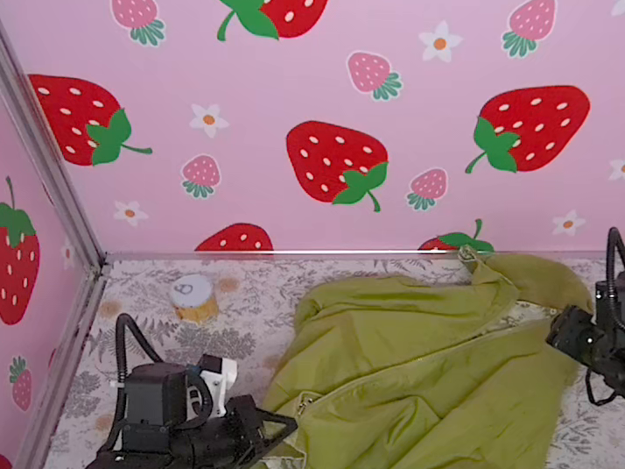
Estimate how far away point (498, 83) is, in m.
1.002
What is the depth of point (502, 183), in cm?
114.7
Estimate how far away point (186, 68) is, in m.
0.987
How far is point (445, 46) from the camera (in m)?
0.966
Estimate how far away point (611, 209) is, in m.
1.194
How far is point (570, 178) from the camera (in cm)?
114.5
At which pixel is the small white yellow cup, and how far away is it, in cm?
(193, 299), 110.6 cm
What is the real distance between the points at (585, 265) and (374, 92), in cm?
53.0
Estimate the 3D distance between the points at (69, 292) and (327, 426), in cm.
65.4
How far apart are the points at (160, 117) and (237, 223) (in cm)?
24.6
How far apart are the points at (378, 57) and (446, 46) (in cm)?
10.4
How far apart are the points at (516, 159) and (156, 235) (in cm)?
69.1
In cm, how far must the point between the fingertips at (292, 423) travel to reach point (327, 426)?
6.4
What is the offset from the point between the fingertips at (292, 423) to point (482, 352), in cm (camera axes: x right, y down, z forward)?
28.7, -8.0, 22.0
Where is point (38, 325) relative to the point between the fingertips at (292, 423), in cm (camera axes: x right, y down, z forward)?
-43.3, -12.5, 20.0
